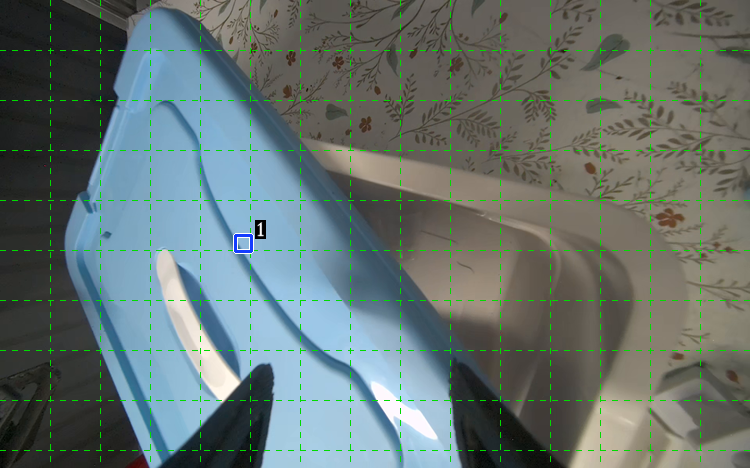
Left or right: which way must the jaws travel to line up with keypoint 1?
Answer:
Should be left.
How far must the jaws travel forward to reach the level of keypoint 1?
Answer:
6.0cm or so.
